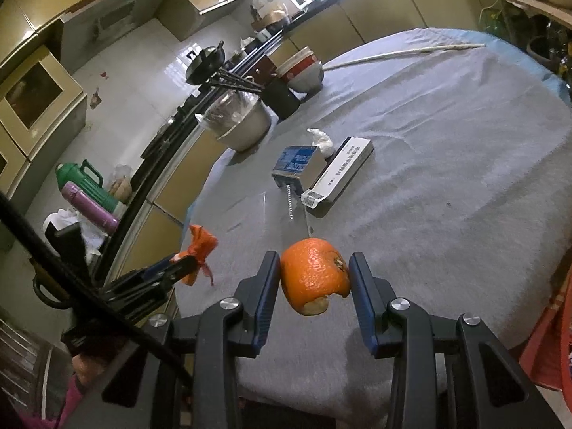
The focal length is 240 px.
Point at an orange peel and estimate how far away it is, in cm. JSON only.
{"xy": [314, 273], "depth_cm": 10.8}
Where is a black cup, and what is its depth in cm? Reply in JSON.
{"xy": [282, 97], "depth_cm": 59.8}
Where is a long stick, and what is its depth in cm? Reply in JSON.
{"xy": [407, 53], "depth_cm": 45.3}
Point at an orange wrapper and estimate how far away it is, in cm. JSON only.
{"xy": [201, 245], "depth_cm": 25.6}
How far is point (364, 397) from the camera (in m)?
0.146
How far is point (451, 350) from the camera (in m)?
0.064
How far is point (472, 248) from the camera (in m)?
0.170
